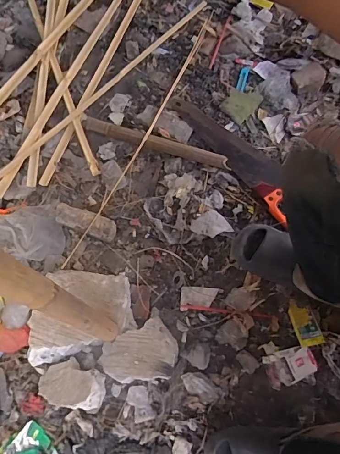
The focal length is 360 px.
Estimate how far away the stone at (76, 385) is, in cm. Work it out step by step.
Edge pixels: (38, 385), (105, 385)
True size ≈ 14.7 cm
Apparent size = 105 - 38 = 67 px
Depth = focal length * true size / apparent size = 360 * 14.7 / 67 = 79.0 cm
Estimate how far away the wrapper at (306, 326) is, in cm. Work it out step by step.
Edge pixels: (292, 300), (312, 346)
True size ≈ 11.5 cm
Apparent size = sqrt((312 - 292)^2 + (346 - 300)^2) = 50 px
Depth = focal length * true size / apparent size = 360 * 11.5 / 50 = 82.8 cm
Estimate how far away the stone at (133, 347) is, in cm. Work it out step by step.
Edge pixels: (98, 358), (177, 358)
True size ≈ 17.6 cm
Apparent size = 177 - 98 = 79 px
Depth = focal length * true size / apparent size = 360 * 17.6 / 79 = 80.2 cm
